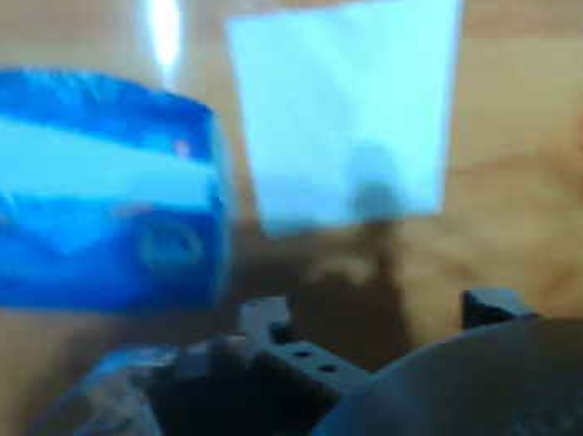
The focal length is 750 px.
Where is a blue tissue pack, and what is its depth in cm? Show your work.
Location: (72, 198)
Edges: (68, 308), (75, 71)
Size in pixels = sqrt((75 - 68)^2 + (308 - 71)^2) = 237 px
Actual size ≈ 11.7 cm
Depth = focal length * actual size / size in pixels = 750 * 11.7 / 237 = 37.0 cm
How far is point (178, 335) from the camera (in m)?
0.404
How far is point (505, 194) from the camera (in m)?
0.420
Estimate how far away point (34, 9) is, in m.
0.391
